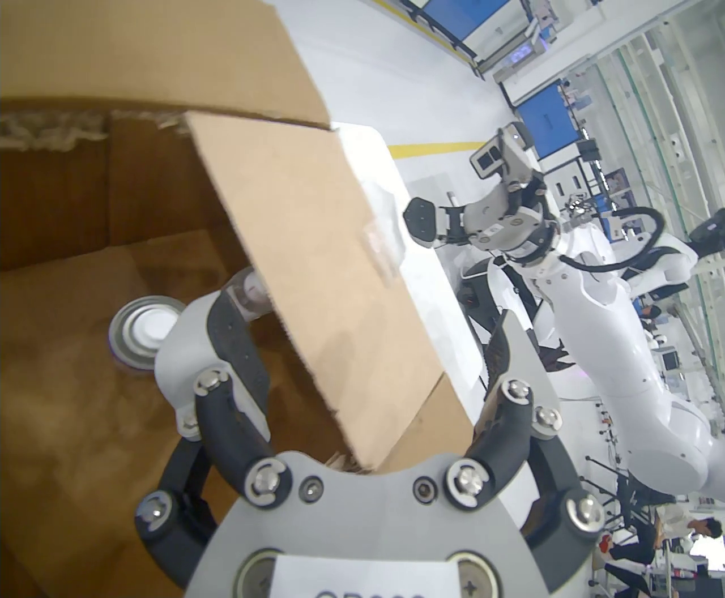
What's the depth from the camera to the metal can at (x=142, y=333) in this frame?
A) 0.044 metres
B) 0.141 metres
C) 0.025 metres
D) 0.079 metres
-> B
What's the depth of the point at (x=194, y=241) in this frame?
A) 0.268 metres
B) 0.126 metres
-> A
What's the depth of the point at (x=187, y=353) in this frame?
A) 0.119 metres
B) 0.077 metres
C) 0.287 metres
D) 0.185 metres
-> B
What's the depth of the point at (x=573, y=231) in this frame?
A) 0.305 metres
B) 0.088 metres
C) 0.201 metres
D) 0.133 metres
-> A
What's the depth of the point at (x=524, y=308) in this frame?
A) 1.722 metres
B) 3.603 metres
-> A
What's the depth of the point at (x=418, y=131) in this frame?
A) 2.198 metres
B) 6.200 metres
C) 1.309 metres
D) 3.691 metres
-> A
